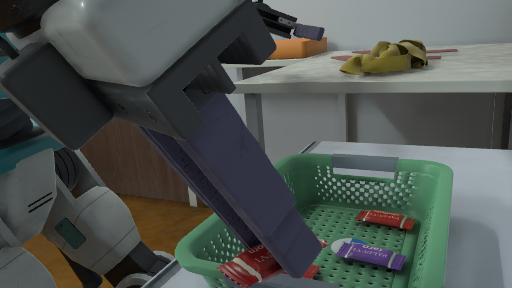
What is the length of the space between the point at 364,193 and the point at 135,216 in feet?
6.20

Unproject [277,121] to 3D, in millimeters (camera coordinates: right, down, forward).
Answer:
(100, -105, 1953)

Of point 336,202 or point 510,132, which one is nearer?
point 336,202

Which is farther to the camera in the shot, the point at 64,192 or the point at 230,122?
the point at 64,192

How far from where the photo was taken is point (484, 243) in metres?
0.45

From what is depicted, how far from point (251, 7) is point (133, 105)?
4.9 cm

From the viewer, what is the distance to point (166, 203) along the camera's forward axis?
7.784ft

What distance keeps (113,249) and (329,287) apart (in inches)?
26.05

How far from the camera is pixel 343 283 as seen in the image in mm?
394

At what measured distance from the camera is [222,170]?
0.18 m

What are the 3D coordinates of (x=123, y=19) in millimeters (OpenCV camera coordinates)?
(-34, -32, 108)

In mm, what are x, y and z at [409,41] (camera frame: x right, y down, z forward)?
(370, -247, 1007)

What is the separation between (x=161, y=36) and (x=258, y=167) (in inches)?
3.52

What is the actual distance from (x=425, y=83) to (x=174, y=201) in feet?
6.03

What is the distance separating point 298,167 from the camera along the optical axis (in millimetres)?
574

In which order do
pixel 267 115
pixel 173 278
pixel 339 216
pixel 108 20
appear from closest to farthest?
pixel 108 20 < pixel 173 278 < pixel 339 216 < pixel 267 115

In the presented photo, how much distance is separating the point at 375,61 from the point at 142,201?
73.11 inches

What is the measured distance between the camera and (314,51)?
5.139ft

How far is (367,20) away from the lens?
1.66 m

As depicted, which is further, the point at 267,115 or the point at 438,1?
the point at 267,115

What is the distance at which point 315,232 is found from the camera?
494mm

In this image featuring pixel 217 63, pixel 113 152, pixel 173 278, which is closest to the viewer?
pixel 217 63

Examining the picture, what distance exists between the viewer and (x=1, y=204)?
683mm
